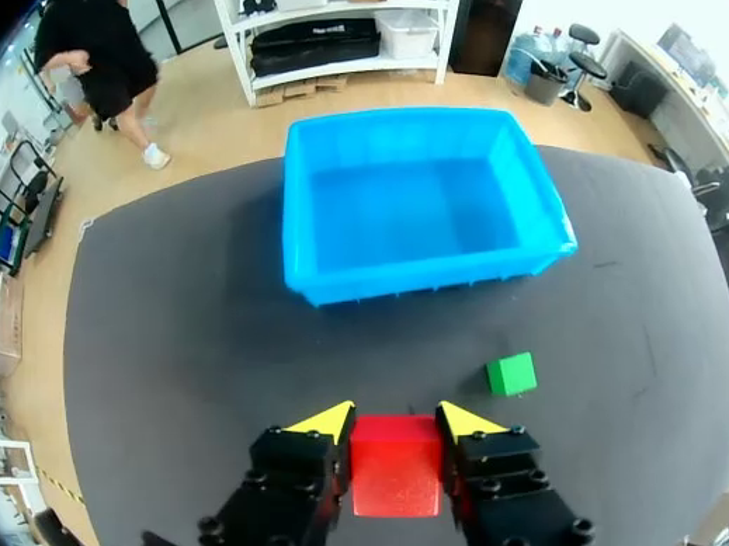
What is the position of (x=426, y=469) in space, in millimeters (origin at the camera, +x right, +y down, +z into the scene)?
(20, 67, 84)

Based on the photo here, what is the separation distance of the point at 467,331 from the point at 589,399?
15.3cm

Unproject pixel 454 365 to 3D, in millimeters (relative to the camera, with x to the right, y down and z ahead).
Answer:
(76, 79, 234)

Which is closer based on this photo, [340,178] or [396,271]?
[396,271]

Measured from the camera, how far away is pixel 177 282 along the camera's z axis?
28.0 centimetres

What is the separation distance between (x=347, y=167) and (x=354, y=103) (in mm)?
1344

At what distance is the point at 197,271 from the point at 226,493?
0.225 meters

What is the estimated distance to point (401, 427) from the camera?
0.097 metres

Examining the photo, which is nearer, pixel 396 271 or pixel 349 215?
pixel 396 271

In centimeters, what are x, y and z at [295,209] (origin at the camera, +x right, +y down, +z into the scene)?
(-5.2, -4.8, 21.5)

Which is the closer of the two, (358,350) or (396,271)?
(396,271)

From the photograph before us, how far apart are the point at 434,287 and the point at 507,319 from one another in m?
0.076

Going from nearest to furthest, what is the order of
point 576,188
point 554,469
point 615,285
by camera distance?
1. point 554,469
2. point 615,285
3. point 576,188

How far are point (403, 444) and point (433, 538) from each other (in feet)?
0.653

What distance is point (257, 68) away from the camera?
1.260m

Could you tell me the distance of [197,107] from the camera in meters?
1.516

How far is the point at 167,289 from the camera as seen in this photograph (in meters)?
0.278

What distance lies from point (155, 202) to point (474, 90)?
68.70 inches

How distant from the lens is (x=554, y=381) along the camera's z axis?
221 mm

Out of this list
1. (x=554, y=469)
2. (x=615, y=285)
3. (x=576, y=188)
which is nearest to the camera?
(x=554, y=469)

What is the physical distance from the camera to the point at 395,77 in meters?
1.474

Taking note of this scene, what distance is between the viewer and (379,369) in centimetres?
23.7

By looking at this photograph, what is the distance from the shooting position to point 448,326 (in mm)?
247
